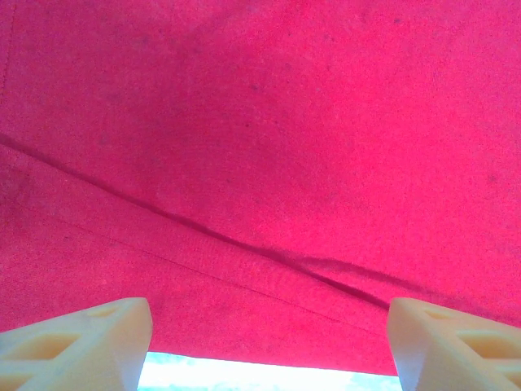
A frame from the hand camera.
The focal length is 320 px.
Straight-line range from the fingertips to the red cloth @ column 221, row 160: 10.1 cm.
